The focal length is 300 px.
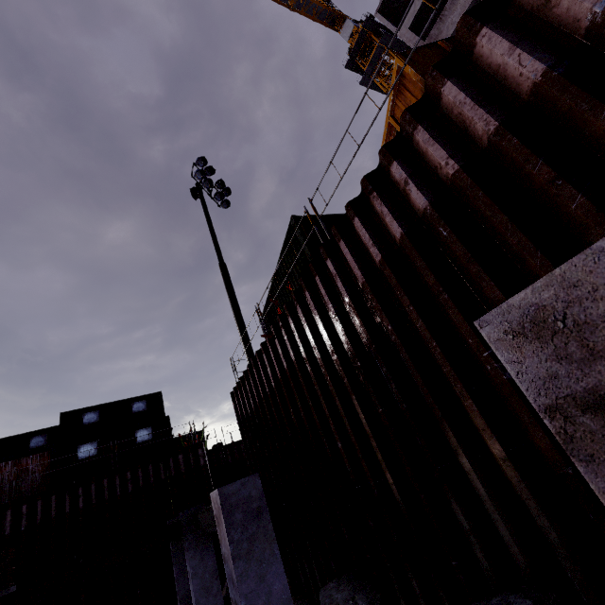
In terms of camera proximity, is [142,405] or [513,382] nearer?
[513,382]

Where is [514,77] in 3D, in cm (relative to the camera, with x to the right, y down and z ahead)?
(207, -219, 295)

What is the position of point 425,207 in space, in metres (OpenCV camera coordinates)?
(1.55, -1.20, 3.81)

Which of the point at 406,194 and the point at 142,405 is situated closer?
the point at 406,194

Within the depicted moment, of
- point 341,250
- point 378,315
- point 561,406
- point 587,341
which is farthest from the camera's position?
point 341,250

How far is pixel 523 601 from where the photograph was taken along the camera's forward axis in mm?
2998

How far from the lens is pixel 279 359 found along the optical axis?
7.92 metres

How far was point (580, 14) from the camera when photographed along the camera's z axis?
8.19 feet

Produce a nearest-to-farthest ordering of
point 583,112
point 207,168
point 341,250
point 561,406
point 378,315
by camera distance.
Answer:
1. point 561,406
2. point 583,112
3. point 378,315
4. point 341,250
5. point 207,168

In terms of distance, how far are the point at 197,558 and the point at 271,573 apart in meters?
5.01

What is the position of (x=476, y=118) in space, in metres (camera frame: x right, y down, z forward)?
(1.85, -1.95, 3.21)

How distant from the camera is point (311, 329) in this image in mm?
6383

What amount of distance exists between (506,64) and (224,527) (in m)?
6.19

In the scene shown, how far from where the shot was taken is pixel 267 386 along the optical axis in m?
8.53

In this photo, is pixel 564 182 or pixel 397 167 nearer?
pixel 564 182

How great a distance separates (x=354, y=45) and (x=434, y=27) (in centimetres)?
2454

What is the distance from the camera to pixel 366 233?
473 cm

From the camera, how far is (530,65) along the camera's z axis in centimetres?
277

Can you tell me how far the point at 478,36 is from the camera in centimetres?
313

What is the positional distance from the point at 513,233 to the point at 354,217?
2389 mm

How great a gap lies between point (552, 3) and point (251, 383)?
940cm

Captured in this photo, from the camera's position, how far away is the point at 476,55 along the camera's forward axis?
3.24m

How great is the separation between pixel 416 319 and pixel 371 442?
2.34 metres
